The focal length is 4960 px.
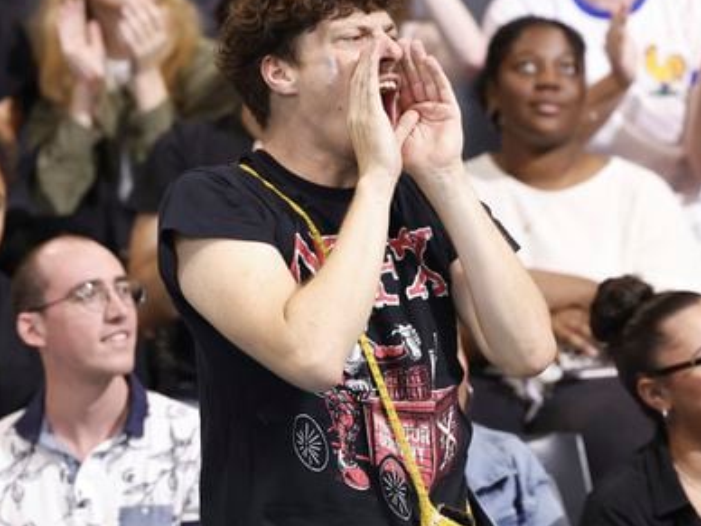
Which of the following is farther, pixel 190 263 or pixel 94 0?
pixel 94 0

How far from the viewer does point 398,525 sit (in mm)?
6208

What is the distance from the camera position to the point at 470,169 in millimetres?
11248

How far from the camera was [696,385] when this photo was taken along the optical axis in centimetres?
893

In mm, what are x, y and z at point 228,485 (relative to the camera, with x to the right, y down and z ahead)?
(-154, 281, 6282)

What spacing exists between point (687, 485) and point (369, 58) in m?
2.78

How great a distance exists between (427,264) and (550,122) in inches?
179

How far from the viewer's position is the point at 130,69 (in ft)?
38.5

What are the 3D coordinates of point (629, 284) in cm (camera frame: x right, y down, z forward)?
(54, 4, 954)

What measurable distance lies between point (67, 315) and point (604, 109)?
2.91 m

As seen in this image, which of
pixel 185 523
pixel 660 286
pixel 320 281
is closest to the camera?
pixel 320 281

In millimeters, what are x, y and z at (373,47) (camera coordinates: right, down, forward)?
(29, -275, 6337)

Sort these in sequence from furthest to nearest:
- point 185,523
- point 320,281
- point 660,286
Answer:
point 660,286 > point 185,523 > point 320,281

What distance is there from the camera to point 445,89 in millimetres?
6435

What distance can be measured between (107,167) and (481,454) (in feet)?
9.32

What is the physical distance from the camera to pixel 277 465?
620 centimetres

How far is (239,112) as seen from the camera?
11317 mm

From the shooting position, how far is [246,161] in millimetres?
6542

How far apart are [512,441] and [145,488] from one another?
0.69 m

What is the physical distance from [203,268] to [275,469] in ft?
0.87

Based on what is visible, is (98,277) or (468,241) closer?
(468,241)

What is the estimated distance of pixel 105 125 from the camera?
1164 cm

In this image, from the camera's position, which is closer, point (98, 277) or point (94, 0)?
point (98, 277)
